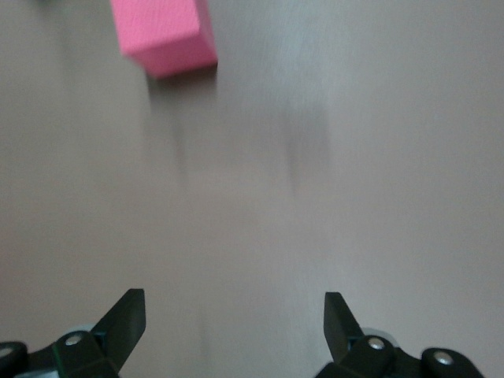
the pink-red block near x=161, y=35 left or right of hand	Left
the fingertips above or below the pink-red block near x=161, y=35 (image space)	Below
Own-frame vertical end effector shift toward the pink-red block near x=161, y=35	Up
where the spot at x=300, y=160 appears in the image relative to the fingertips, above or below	Above
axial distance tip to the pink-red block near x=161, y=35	0.063 m
